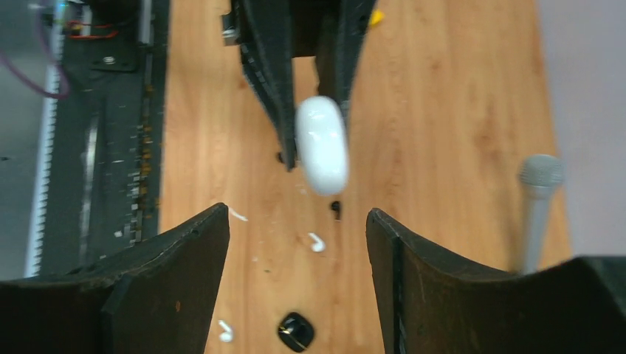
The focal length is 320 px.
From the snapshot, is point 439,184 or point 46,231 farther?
point 439,184

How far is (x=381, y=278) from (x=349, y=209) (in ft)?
1.308

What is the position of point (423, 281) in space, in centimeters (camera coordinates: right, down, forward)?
(2.6, 2.5, 7.3)

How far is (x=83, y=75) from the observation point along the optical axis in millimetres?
470

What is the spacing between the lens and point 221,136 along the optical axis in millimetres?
495

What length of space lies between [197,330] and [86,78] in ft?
1.680

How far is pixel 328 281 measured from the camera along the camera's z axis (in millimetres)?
489

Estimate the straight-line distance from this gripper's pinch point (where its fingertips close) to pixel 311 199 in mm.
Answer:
356

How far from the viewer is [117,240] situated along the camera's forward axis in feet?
1.467

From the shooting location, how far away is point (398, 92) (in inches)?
22.05

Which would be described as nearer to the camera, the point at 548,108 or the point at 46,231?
the point at 46,231

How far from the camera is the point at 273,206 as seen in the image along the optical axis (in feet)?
1.616

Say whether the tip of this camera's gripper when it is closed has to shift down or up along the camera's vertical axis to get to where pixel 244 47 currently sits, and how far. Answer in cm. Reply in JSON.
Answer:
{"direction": "up", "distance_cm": 9.5}

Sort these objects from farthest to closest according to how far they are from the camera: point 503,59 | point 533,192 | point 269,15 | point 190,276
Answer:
point 503,59 > point 533,192 > point 269,15 > point 190,276

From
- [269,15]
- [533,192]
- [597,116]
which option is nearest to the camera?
[269,15]

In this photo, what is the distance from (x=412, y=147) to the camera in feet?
1.799

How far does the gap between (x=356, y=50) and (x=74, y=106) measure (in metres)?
0.477

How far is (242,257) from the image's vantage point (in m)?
0.473

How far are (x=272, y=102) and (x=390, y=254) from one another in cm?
12.9

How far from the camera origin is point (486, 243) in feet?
1.784

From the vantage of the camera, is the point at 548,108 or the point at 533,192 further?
the point at 548,108

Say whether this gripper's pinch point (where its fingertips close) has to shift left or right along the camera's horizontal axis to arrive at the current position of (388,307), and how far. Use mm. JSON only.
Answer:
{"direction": "right", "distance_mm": 32}

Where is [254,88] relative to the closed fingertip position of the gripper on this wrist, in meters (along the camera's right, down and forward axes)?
(-0.030, -0.074, 0.056)

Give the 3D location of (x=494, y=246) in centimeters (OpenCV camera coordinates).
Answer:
(32.0, 12.4, 54.6)

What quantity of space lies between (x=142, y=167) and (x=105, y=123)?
8.5 cm

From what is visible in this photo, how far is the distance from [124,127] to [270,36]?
413 millimetres

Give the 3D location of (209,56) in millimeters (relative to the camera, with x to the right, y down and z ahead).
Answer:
(-163, -193, 512)
